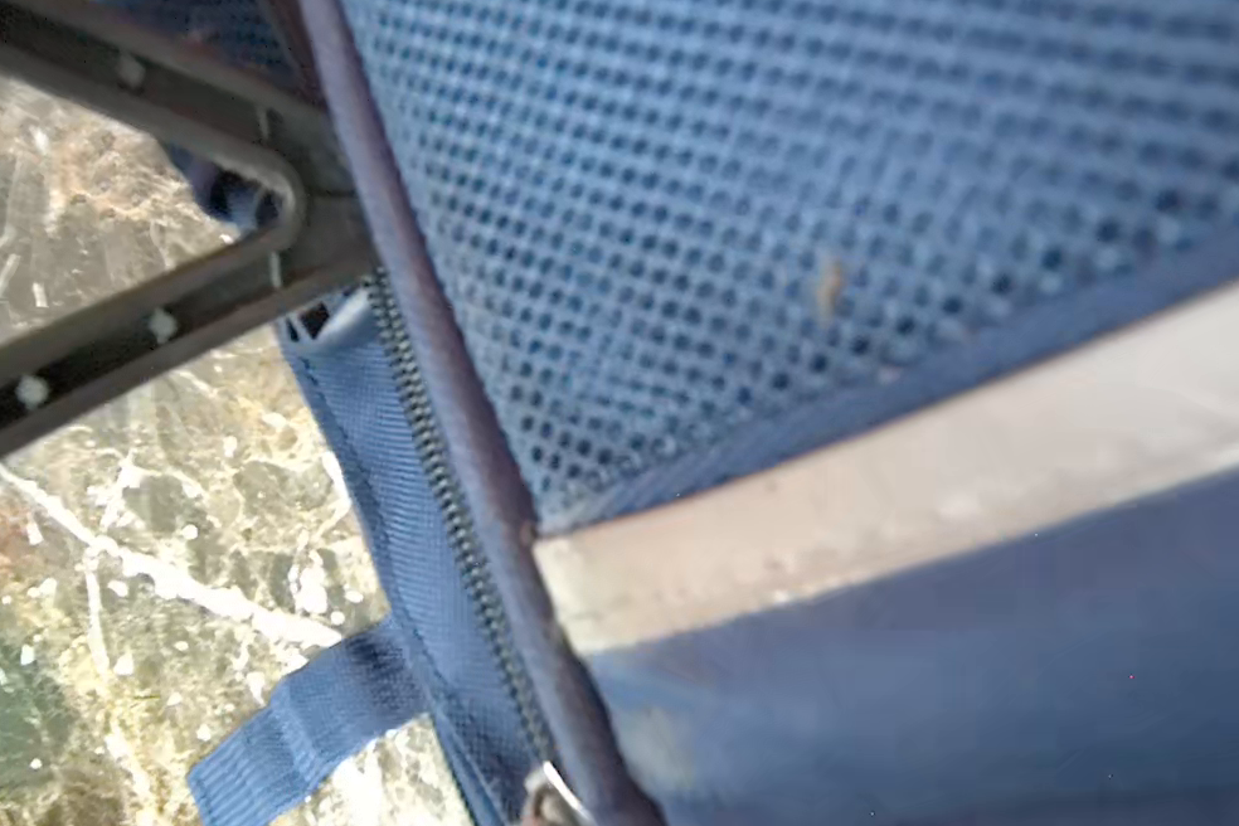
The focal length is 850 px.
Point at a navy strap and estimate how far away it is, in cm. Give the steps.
Location: (351, 696)
Edge pixels: (269, 699), (327, 777)
Span in pixels = √((327 - 269)² + (777 - 699)²) = 97 px
Actual span ≈ 2.2 cm
Depth = focal length · actual span / span in pixels = 850 · 2.2 / 97 = 19.3 cm
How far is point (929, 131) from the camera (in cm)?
5.5
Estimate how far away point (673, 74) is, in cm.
6.4
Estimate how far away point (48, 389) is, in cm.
9.2
